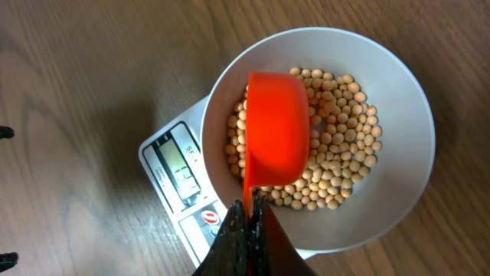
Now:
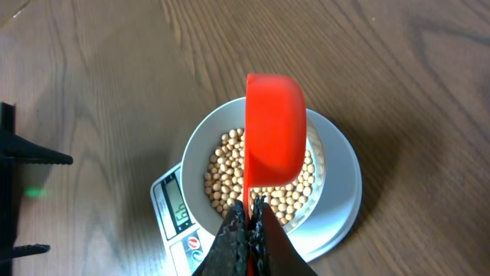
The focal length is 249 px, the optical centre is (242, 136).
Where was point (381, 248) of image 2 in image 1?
[433, 210]
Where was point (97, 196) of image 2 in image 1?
[62, 160]
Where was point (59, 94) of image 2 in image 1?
out of view
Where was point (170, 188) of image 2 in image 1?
[166, 152]
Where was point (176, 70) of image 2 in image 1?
out of view
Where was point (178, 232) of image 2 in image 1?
[187, 205]
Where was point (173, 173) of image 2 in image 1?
[168, 132]
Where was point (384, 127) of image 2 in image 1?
[452, 65]
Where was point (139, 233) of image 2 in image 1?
[132, 203]
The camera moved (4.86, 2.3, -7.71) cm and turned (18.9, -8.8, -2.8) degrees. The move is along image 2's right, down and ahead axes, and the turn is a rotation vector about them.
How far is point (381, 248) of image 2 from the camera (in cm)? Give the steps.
Match in image 1: (433, 210)
Lens distortion: small
Without the rotation = (433, 210) rotated by (-18.9, 8.8, 2.8) degrees = (546, 352)
Shift in x = 546 − 381 = 165 px
Pixels from centre = 546 − 242 = 304 px
Depth = (focal length × move right − pixels from centre × move ahead) ÷ shift = (249 × 4.86 − 304 × (-7.71)) ÷ 165 = (1210.14 − (-2343.84)) ÷ 165 = 3553.98 ÷ 165 = 21.5 cm
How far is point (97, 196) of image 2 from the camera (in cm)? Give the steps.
Match in image 1: (62, 160)
Lens distortion: small
Without the rotation = (62, 160) rotated by (-18.9, 8.8, 2.8) degrees = (101, 234)
Shift in y = 234 − 196 = 38 px
Pixels from centre = 234 − 136 = 98 px
Depth = (focal length × move down − pixels from centre × move ahead) ÷ shift = (249 × 2.3 − 98 × (-7.71)) ÷ 38 = (572.7 − (-755.58)) ÷ 38 = 1328.28 ÷ 38 = 35.0 cm
